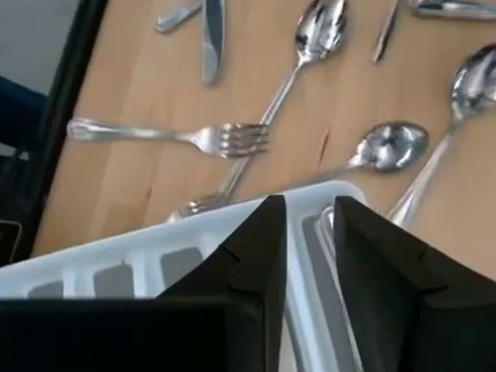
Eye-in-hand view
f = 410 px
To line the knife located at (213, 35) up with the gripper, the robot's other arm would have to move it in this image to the right.
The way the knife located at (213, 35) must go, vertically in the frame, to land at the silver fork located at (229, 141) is down.
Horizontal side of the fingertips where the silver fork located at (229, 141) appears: left
